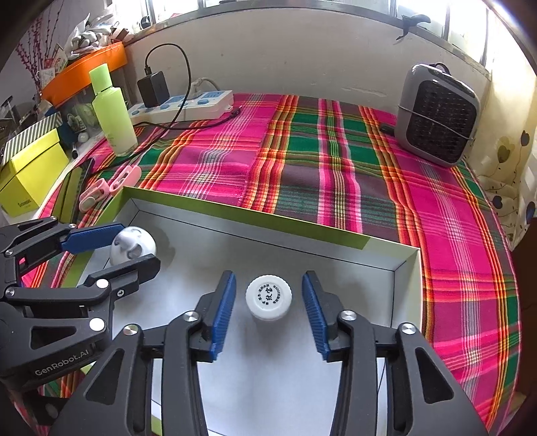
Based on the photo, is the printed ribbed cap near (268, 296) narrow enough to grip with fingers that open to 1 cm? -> no
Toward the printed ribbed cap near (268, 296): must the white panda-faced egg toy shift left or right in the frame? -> right
